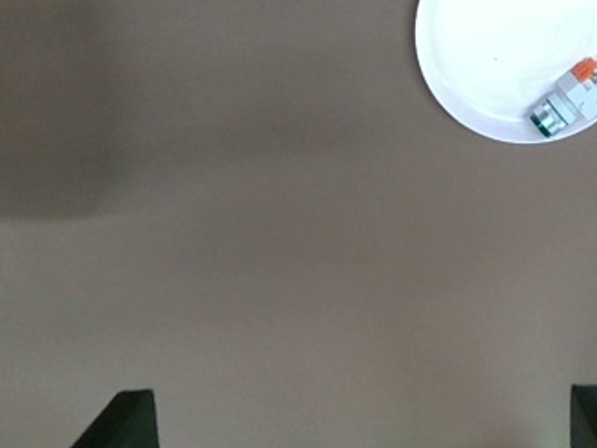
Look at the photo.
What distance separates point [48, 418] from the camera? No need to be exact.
76 centimetres
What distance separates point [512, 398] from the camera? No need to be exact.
69 centimetres
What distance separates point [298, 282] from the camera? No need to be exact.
65 centimetres
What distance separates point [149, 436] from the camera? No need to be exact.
16 centimetres
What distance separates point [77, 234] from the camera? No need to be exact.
66 centimetres
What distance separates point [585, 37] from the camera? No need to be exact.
52 centimetres
